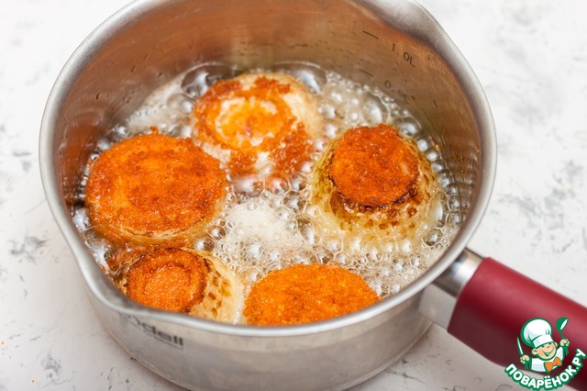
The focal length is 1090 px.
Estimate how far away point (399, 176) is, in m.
0.439
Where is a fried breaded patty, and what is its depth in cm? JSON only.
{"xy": [153, 190], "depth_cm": 44.2}
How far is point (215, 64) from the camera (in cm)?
50.1
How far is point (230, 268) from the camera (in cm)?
43.9
